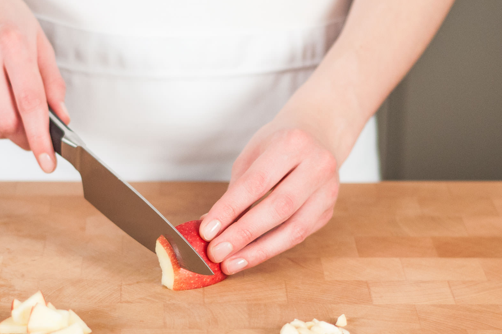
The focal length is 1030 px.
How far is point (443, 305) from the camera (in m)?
0.804
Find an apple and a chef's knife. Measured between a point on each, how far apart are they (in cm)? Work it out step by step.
Apple: at (182, 274), depth ~ 81.0 cm
Chef's knife: at (121, 198), depth ~ 82.7 cm
Difference across the image ~ 7.8 cm
Depth difference = 82.7 - 81.0 = 1.7 cm
Straight-line distance = sqrt(difference across the image**2 + depth difference**2) = sqrt(7.8**2 + 1.7**2) = 8.0 cm
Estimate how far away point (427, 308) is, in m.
0.800
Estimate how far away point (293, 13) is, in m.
1.014
